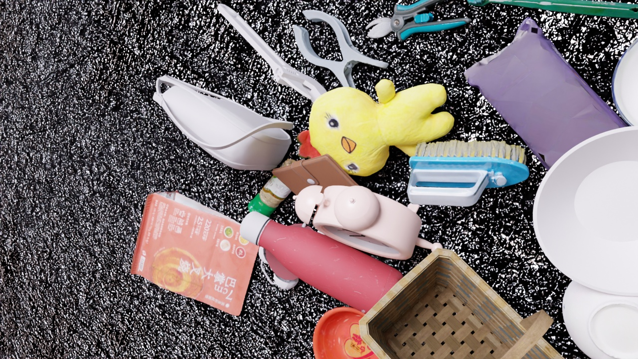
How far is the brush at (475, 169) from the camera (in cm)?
55.3
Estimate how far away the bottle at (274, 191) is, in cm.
73.5
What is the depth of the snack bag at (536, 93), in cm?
51.2
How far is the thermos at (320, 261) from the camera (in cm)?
64.4
